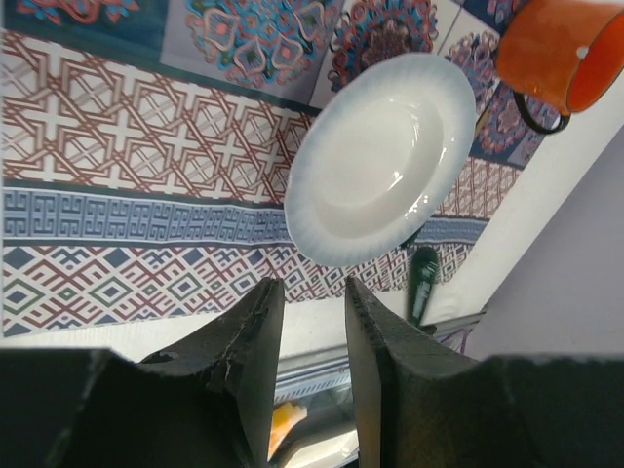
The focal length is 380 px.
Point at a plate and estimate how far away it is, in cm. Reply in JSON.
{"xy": [382, 155], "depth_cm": 37.1}
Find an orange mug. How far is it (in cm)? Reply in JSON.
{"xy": [560, 54], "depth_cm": 32.9}
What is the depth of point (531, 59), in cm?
35.2
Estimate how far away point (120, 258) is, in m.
0.298
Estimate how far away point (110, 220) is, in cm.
27.6
